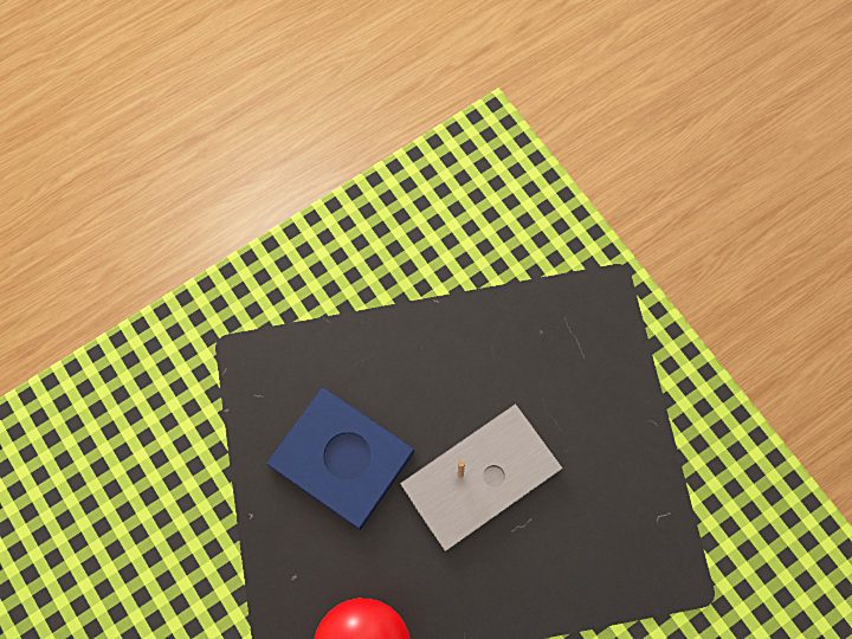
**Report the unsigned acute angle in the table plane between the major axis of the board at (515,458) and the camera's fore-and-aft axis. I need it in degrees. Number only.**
59

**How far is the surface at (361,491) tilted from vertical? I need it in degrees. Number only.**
90

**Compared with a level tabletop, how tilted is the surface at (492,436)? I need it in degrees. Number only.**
0

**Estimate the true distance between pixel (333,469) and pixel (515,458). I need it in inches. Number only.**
5

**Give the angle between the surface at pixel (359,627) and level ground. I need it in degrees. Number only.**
25

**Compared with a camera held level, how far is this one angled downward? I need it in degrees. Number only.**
72

